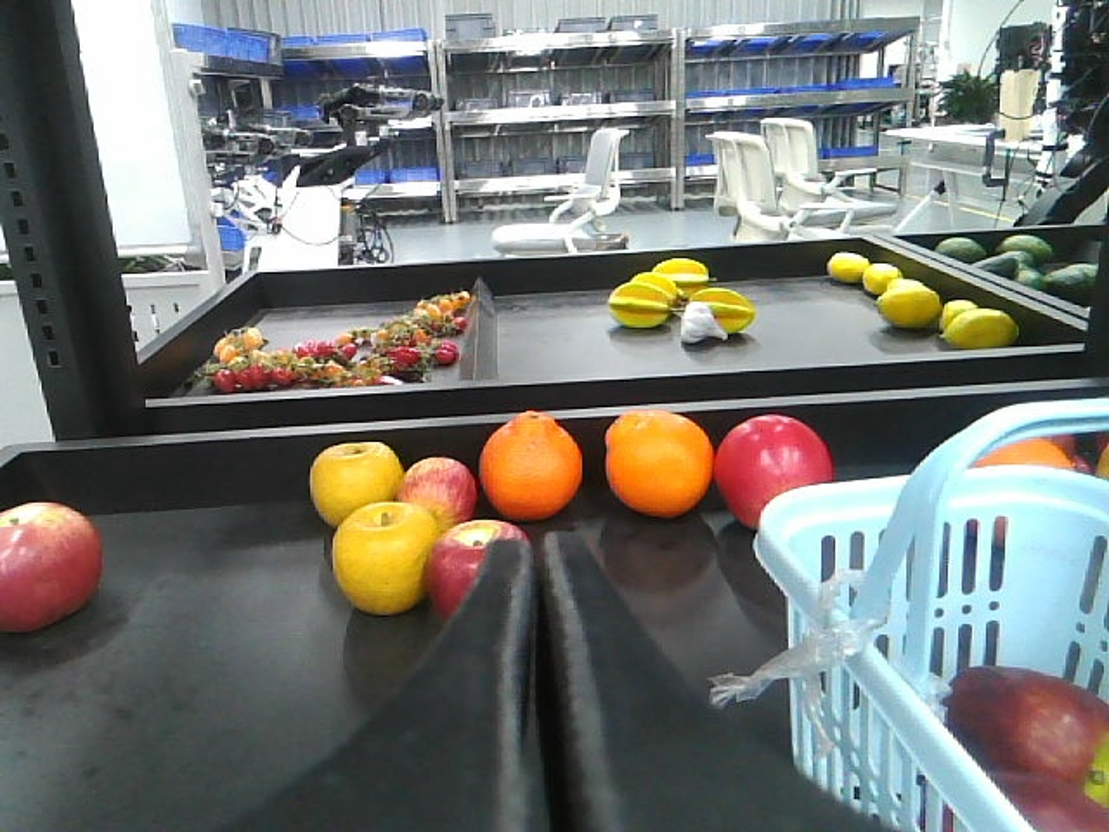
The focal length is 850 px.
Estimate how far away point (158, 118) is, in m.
1.353
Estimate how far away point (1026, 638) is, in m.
0.482
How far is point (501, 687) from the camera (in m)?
0.078
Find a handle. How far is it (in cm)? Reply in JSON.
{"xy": [919, 512], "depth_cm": 30.6}
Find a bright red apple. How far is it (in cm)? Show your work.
Location: (52, 559)
Edge pixels: (51, 503), (51, 623)
Size in pixels = 623 − 503 = 120 px
Actual size ≈ 8.5 cm
Depth = focal length × actual size / size in pixels = 850 × 8.5 / 120 = 60.2 cm
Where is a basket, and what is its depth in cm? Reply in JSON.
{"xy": [1002, 541], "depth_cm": 48.2}
